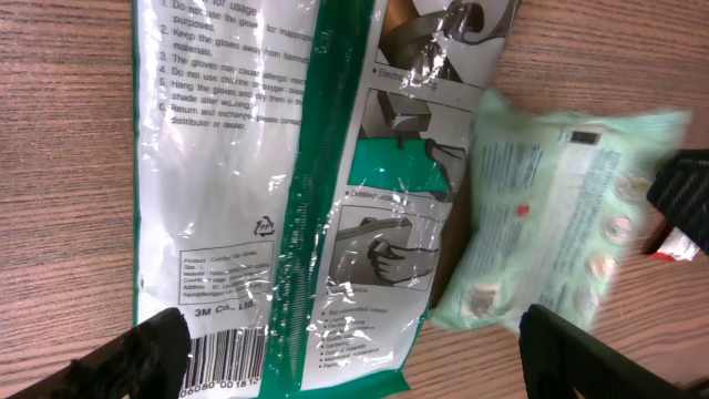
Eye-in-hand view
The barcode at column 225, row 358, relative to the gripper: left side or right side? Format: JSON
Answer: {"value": "left"}
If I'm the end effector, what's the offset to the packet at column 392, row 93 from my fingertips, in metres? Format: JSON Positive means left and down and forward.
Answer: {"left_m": -0.015, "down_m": -0.049, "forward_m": 0.065}
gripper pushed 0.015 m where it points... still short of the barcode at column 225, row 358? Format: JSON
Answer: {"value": true}
